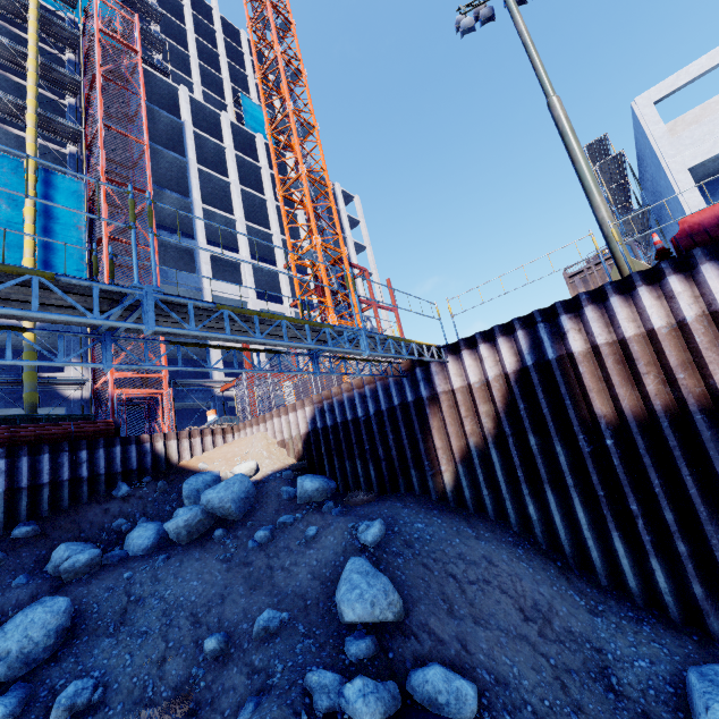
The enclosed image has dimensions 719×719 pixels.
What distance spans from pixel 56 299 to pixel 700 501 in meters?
10.7

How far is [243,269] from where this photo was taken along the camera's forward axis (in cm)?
3091

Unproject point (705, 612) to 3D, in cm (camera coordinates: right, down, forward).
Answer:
(628, 460, 658)

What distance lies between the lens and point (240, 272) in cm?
3335

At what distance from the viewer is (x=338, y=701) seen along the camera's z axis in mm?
5219

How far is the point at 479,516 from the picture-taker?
9.23 meters

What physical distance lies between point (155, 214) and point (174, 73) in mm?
20384

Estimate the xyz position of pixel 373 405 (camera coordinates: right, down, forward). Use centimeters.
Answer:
(45, 148, 1171)

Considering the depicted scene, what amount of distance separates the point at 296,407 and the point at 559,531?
9.31 m

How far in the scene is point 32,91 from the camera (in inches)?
797

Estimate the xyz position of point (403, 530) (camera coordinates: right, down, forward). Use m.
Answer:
(1.07, 4.20, 8.95)

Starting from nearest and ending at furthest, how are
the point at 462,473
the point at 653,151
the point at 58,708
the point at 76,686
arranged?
the point at 58,708, the point at 76,686, the point at 462,473, the point at 653,151

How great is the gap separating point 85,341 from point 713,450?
26079mm

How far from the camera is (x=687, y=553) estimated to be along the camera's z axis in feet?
22.3

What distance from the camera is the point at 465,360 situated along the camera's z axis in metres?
9.77

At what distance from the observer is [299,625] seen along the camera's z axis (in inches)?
271

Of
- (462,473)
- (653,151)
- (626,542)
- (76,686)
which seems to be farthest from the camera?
(653,151)

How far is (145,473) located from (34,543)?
362 centimetres

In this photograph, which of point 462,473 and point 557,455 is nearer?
point 557,455

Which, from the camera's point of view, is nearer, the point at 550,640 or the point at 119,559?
the point at 550,640

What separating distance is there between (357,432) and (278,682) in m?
7.07

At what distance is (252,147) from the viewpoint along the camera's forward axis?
3959cm
